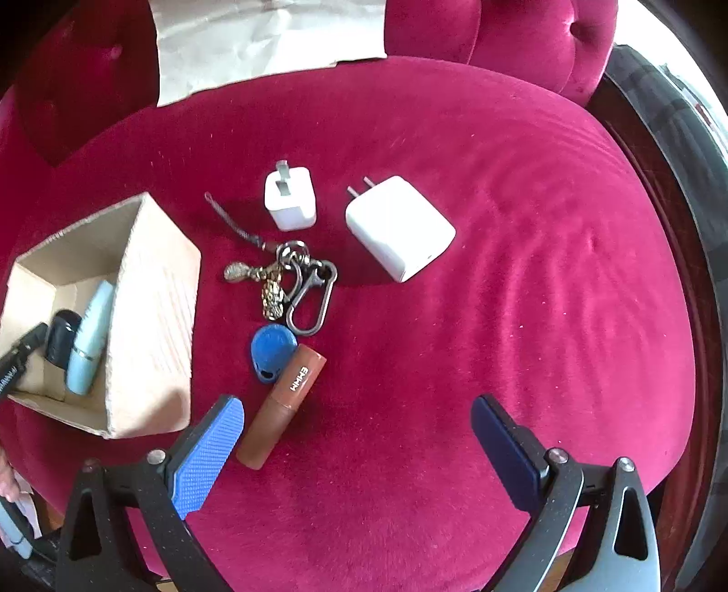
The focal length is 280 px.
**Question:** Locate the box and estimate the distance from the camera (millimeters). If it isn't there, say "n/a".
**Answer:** (150, 314), 107 mm

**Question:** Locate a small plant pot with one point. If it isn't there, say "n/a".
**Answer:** n/a

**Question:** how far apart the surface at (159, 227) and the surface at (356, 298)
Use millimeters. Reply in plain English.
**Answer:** About 117 mm, straight-line.

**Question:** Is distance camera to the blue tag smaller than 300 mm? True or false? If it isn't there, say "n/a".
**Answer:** true

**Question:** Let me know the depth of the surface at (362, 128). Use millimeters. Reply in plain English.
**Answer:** 192 mm or so.

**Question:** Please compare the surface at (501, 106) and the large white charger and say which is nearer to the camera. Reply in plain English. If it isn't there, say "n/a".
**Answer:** It looks like the large white charger is nearer.

